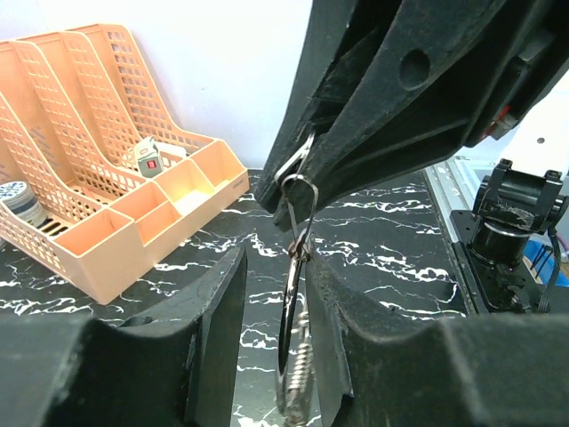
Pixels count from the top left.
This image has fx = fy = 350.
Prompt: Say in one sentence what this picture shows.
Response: A black robotic gripper is holding a thin metal object by a loop above a dark, marble-patterned surface.

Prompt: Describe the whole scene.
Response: A black gripper reaches in from the upper right and holds a slim metal item with a loop at its top, while dark fingers rise from the bottom edge. Behind them is a black surface with white marble-like veins, with a peach plastic organiser on the left and black mechanical equipment on the right. A plain pale wall fills the background.

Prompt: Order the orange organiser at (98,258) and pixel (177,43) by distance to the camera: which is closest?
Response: The orange organiser at (98,258), I think.

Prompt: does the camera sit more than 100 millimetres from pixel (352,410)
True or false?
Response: false

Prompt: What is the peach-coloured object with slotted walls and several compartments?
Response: A plastic desk organiser

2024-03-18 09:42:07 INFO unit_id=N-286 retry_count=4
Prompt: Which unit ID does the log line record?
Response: The log line records the unit ID N-286.

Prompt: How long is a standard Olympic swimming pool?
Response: 50 metres

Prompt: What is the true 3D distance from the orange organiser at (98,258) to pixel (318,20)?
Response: Roughly 414 millimetres.

